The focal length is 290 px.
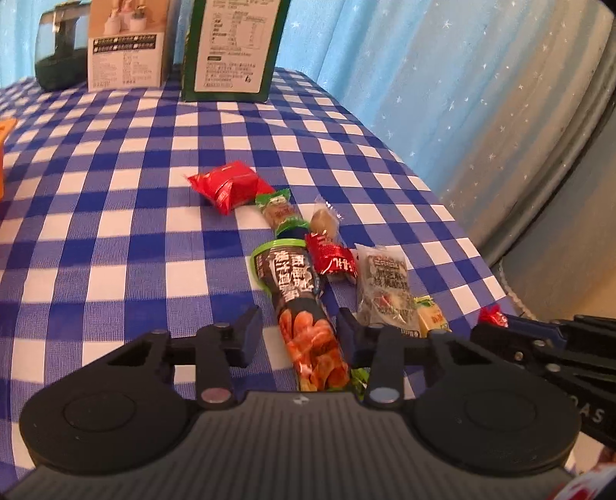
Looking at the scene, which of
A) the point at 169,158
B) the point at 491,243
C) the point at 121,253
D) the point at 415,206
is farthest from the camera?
the point at 491,243

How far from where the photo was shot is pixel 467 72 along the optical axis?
609mm

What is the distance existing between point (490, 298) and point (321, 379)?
0.673ft

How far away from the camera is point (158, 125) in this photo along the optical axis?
28.6 cm

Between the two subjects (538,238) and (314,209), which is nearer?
(314,209)

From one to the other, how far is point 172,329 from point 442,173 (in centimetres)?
102.0

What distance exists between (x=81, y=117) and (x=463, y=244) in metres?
0.50

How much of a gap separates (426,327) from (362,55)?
694mm

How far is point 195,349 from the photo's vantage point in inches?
3.38

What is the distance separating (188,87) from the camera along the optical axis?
32.9 cm

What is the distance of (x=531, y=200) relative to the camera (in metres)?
0.84

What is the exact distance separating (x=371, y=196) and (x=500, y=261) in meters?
1.06

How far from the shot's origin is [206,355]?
0.08 metres

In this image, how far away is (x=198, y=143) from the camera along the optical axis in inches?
11.01

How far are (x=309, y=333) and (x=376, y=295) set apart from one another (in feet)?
0.19

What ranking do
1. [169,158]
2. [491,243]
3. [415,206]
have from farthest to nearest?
[491,243] > [415,206] > [169,158]

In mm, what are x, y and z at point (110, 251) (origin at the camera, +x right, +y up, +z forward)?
(-136, -5, 171)

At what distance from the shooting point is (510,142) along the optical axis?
2.539ft

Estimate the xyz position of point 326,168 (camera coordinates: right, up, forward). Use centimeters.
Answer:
(2.6, 8.3, 30.8)

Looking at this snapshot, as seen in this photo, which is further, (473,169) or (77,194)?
(473,169)

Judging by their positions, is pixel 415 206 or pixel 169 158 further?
pixel 415 206

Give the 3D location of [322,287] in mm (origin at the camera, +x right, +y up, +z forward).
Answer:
(13, -29, 192)

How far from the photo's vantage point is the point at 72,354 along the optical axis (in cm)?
11.8
